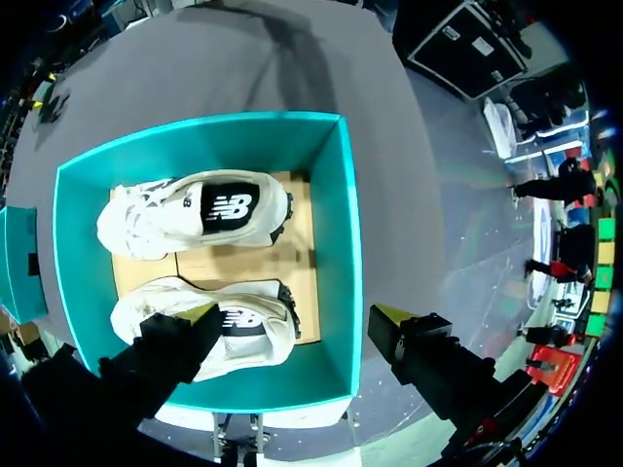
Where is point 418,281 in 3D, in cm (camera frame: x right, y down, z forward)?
(22.3, 9.6, 35.3)

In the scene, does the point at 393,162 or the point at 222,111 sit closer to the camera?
the point at 222,111

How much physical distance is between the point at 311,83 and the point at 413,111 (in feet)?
0.776

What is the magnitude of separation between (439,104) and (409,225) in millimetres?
1888

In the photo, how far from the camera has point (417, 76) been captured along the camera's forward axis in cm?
129.4

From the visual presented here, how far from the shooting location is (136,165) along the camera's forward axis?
0.607 feet

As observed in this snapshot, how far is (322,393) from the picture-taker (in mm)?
179

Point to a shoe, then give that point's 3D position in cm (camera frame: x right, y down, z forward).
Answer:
(244,326), at (-7.8, 12.3, 24.4)

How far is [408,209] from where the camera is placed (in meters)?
0.348

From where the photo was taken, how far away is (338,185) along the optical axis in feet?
0.638

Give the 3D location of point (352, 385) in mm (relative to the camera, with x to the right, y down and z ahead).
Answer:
(52, 165, 173)

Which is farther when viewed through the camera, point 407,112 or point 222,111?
point 407,112

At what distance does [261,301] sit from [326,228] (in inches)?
4.47

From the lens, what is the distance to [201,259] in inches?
10.75

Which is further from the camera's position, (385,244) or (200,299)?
(385,244)

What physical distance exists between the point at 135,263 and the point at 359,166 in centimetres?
40.7

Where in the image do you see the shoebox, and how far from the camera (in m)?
(346, 244), 0.188 m

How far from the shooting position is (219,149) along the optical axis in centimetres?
20.1

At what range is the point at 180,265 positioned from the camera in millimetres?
266
